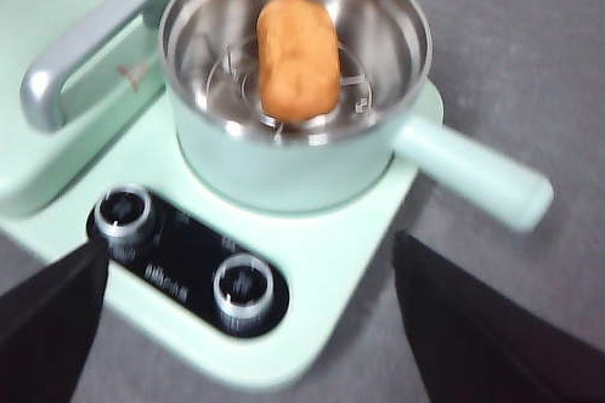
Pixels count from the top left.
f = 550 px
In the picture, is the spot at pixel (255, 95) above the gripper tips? Yes
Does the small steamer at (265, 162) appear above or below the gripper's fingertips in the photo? Above
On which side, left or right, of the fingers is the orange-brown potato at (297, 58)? Right
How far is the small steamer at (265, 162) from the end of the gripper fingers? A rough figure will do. 17 cm
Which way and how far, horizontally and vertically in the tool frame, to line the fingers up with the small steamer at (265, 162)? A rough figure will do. Right 1 cm, then down 5 cm
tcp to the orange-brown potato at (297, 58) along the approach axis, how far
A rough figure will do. 20 cm
